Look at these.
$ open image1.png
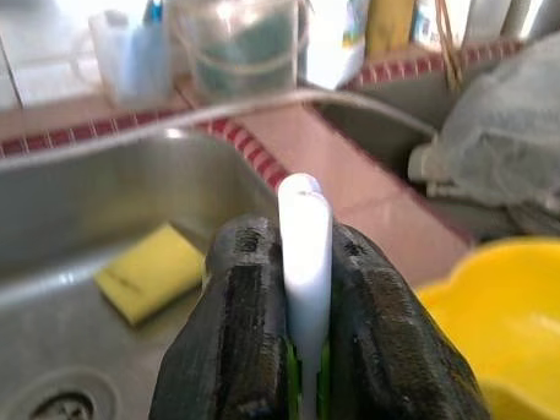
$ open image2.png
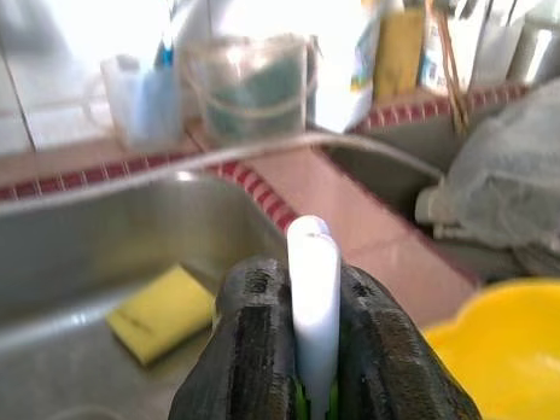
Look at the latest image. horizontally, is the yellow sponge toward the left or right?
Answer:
Left
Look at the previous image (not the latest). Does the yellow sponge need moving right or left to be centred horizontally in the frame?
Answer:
Right
